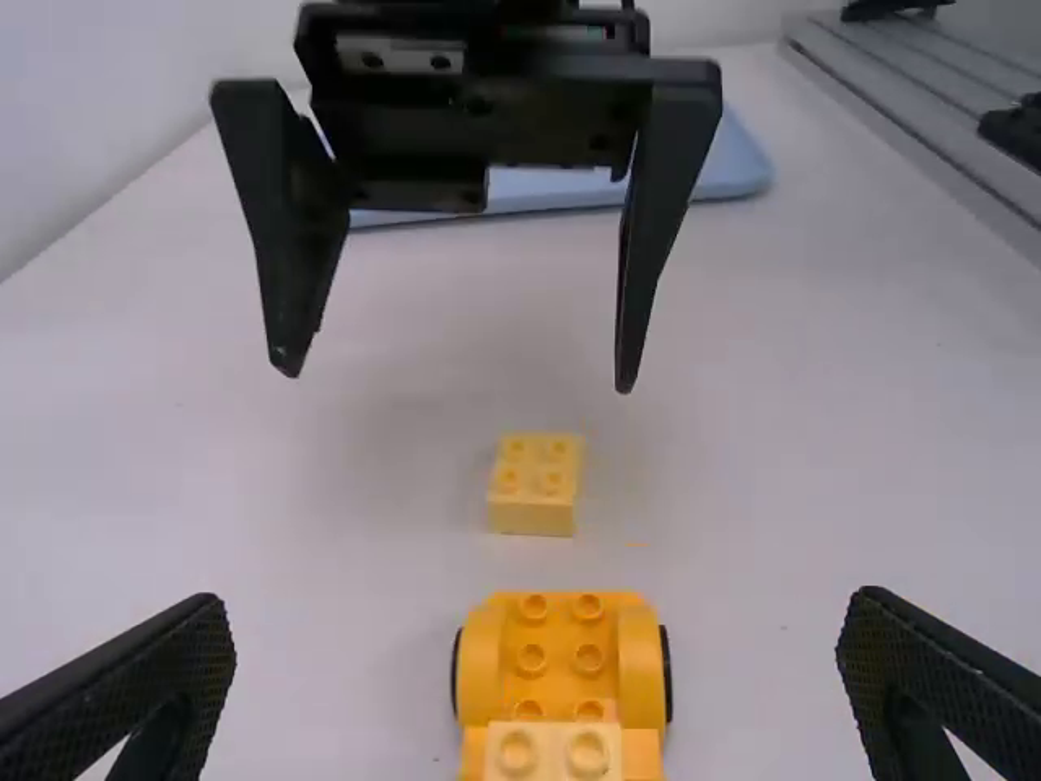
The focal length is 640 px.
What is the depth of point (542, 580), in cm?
22.5
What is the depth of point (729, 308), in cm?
34.6
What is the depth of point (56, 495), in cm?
27.8
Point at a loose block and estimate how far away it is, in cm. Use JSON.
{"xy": [535, 485], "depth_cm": 23.3}
